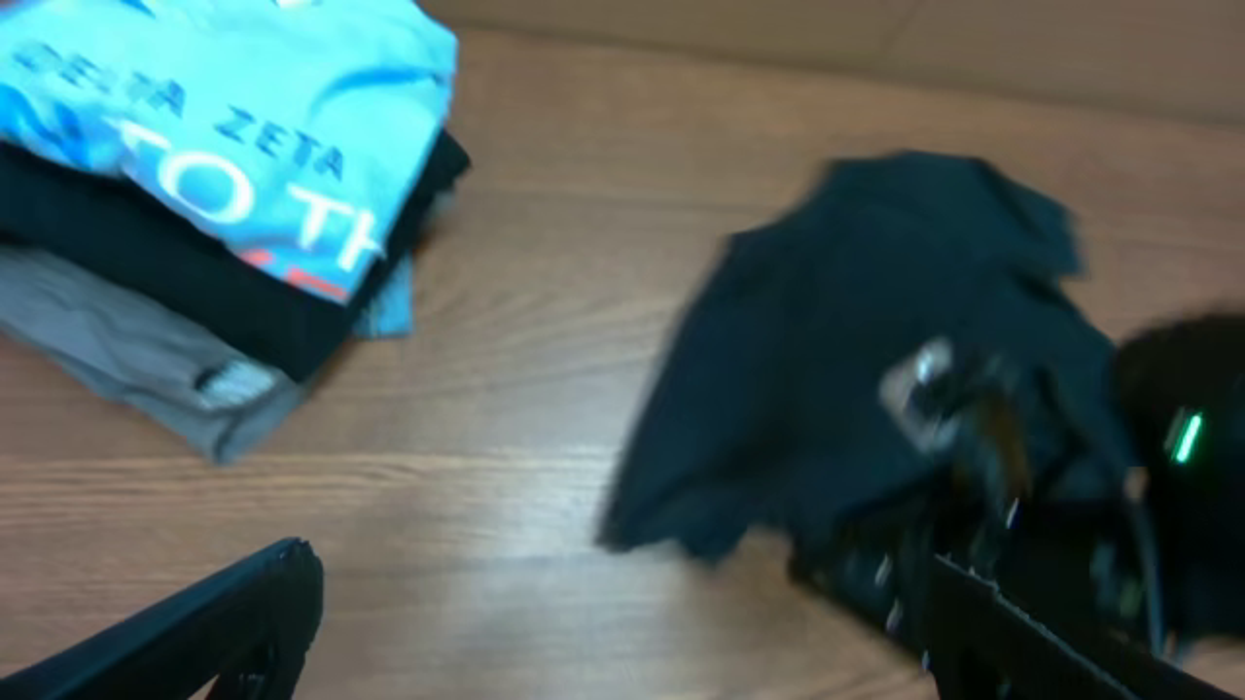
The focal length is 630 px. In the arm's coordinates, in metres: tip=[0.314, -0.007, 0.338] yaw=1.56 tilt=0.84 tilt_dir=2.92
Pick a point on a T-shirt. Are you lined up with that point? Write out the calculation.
T-shirt: at (261, 105)
Spot straight below the gripper: (499, 581)
Error right in the image: about -0.139 m
Error up in the image: about 0.215 m
Image right, in the arm's axes = (cos(yaw), sin(yaw)) = (cos(1.56), sin(1.56)) = (0.011, 1.000)
Image up, in the arm's axes = (-sin(yaw), cos(yaw)) = (-1.000, 0.011)
Move = error right * image right + error up * image up = -0.139 * (0.011, 1.000) + 0.215 * (-1.000, 0.011) = (-0.217, -0.137) m
Goal = tip + move = (0.314, -0.007) + (-0.217, -0.137) = (0.097, -0.144) m
Distance to move = sqrt((-0.217)^2 + (-0.137)^2) = 0.257 m
Lined up (within 0.02 m)? 0.257 >= 0.02, so no
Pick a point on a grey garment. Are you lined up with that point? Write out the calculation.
Grey garment: at (144, 356)
Spot straight below the gripper: (499, 581)
Error right in the image: about -0.201 m
Error up in the image: about 0.111 m
Image right, in the arm's axes = (cos(yaw), sin(yaw)) = (cos(1.56), sin(1.56)) = (0.011, 1.000)
Image up, in the arm's axes = (-sin(yaw), cos(yaw)) = (-1.000, 0.011)
Move = error right * image right + error up * image up = -0.201 * (0.011, 1.000) + 0.111 * (-1.000, 0.011) = (-0.113, -0.200) m
Goal = tip + move = (0.314, -0.007) + (-0.113, -0.200) = (0.201, -0.207) m
Distance to move = sqrt((-0.113)^2 + (-0.200)^2) = 0.230 m
Lined up (within 0.02 m)? 0.230 >= 0.02, so no
